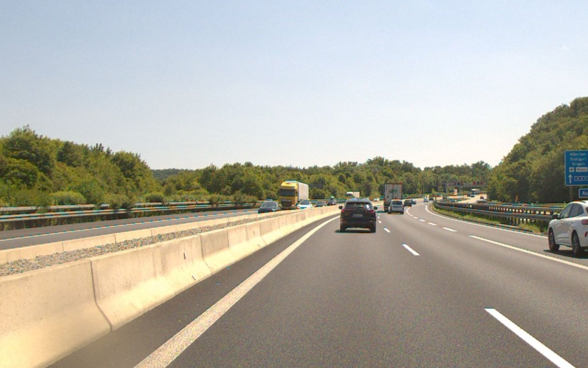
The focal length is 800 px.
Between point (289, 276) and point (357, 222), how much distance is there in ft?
72.1

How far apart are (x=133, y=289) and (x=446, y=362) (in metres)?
4.92

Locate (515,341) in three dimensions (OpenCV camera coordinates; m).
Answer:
(2.49, 1.69, 8.80)

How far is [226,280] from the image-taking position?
51.2ft

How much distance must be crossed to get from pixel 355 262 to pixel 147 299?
9590 millimetres

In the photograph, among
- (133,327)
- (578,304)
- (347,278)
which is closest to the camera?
(133,327)

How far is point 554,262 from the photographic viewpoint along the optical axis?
2073cm

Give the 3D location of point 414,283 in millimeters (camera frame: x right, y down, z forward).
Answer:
(2338, 1836, 15272)

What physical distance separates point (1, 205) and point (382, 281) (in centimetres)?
3528

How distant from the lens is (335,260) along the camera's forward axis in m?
20.7

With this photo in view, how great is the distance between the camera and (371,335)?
367 inches

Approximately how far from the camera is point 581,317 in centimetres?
1058

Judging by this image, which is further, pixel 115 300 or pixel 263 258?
pixel 263 258

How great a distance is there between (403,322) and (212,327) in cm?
241

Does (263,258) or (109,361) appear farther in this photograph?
(263,258)

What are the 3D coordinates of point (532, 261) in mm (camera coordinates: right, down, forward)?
(6337, 1973, 20759)

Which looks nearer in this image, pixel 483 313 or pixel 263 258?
pixel 483 313

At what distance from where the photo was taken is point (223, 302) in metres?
12.2

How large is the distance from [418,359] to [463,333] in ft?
5.63

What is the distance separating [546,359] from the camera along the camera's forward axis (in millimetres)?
7693

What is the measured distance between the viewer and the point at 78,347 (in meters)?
8.17

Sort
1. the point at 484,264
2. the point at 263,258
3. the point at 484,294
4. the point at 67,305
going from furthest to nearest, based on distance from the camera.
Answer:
1. the point at 263,258
2. the point at 484,264
3. the point at 484,294
4. the point at 67,305

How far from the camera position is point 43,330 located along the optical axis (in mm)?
7718
